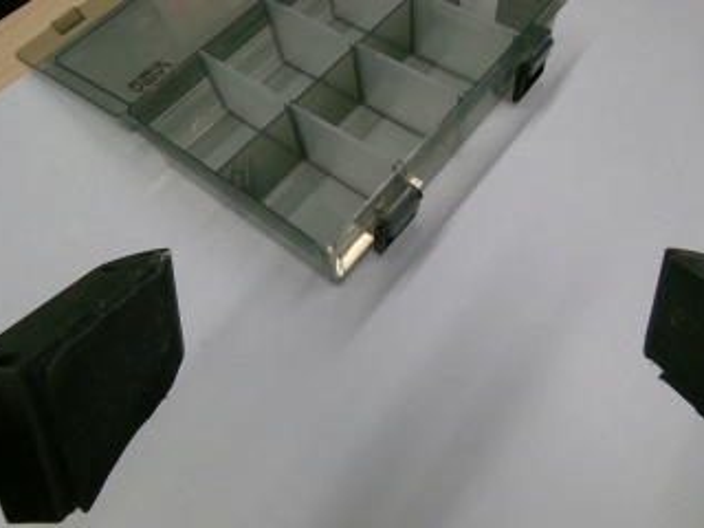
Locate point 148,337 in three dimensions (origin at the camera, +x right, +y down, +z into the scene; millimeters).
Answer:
(-34, 12, 82)

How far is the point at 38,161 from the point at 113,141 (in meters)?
0.043

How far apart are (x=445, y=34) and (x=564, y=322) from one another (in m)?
0.164

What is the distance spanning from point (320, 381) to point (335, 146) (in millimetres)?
107

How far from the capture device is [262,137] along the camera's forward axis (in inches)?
8.68

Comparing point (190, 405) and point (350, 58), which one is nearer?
point (190, 405)

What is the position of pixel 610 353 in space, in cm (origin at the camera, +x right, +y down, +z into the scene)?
(10.9, 3.8, 19.5)

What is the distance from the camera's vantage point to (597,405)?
187 mm

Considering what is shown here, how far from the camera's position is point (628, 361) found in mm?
192

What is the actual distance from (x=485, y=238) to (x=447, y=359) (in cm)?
6.2

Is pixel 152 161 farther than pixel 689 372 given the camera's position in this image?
Yes

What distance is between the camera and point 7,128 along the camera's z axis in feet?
0.969

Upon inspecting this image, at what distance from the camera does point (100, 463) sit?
0.070 metres

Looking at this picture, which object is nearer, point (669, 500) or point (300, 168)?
point (669, 500)

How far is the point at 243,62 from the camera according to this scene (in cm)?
29.4

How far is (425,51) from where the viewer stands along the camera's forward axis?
274 mm

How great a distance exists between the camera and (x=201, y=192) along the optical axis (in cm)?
25.7
